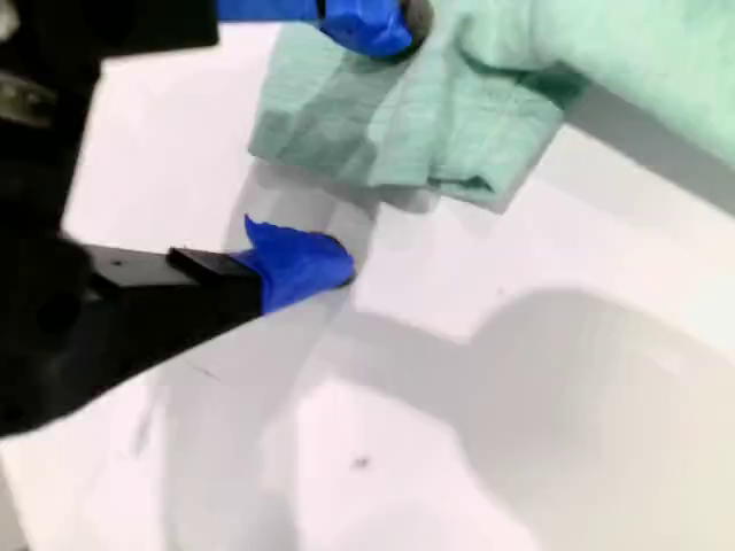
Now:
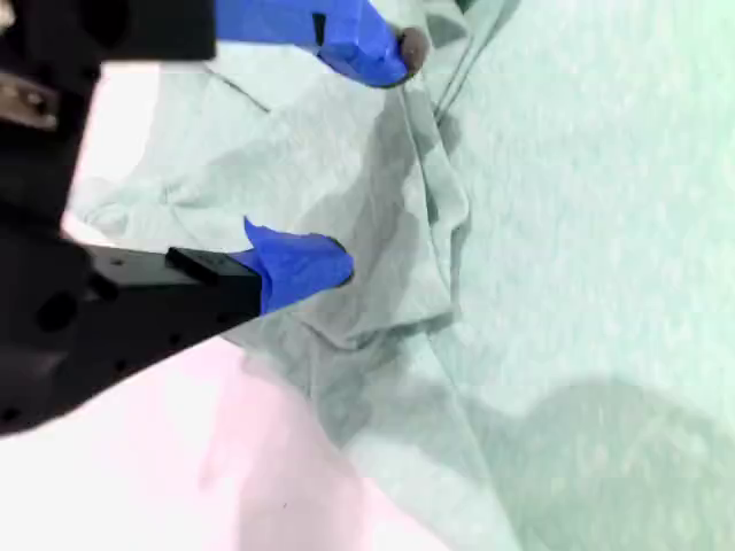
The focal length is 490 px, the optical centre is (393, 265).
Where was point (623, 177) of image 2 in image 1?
out of view
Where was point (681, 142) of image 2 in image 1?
out of view
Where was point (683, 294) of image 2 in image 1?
out of view
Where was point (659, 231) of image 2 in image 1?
out of view
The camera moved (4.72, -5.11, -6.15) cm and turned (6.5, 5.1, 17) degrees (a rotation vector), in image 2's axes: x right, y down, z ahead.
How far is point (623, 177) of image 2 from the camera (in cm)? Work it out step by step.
Match in image 1: out of view, so can't triangulate
Estimated depth: about 13.1 cm
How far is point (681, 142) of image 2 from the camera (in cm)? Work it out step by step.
Match in image 1: out of view, so can't triangulate
Estimated depth: about 12.4 cm
